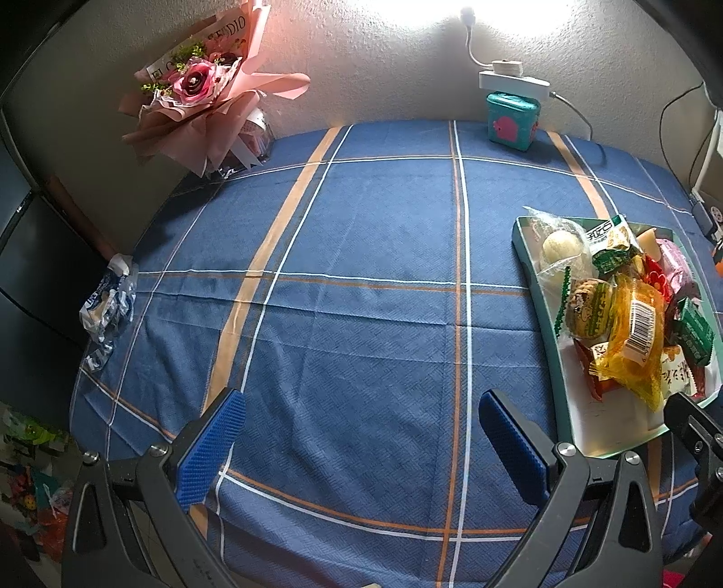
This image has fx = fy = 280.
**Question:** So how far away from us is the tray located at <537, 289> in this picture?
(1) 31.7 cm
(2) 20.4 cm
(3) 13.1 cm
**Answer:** 2

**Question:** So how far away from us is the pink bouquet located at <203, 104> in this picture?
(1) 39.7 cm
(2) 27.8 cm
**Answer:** 2

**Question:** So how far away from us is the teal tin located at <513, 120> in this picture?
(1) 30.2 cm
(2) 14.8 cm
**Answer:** 1

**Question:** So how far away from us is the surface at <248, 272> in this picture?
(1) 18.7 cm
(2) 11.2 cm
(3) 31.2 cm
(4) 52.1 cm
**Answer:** 3

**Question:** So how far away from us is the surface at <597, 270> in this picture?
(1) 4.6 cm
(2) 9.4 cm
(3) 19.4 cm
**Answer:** 3

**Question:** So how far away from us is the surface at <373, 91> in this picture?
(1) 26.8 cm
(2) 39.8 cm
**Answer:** 2

